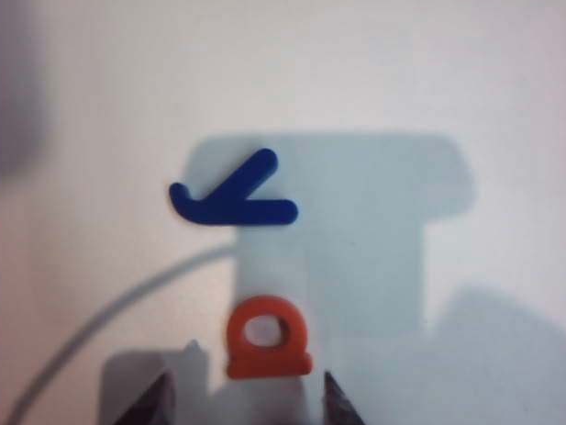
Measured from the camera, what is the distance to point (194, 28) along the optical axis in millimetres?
125

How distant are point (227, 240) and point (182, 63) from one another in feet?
0.18

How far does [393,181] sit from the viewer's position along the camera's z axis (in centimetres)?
12.1

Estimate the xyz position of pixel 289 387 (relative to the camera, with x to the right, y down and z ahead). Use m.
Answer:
(0.002, 0.049, 0.117)

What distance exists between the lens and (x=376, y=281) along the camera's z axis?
119 millimetres

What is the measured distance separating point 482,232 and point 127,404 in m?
0.11

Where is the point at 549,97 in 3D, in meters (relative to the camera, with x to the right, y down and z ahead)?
(0.078, -0.033, 0.121)

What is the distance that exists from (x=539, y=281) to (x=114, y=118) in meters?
0.13

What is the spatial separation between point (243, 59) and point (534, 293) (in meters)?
0.11

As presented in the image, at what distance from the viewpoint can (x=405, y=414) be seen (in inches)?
4.57

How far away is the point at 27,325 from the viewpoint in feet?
0.40

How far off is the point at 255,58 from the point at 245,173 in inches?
1.39

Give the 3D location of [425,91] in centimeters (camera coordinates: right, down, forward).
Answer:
(4.2, -3.5, 12.2)

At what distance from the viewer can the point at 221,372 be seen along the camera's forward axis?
0.12m

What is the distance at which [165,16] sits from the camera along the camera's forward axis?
0.12 meters

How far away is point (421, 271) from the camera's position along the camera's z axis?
0.12m

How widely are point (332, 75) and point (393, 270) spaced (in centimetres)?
5.9

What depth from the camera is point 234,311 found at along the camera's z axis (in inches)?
4.62
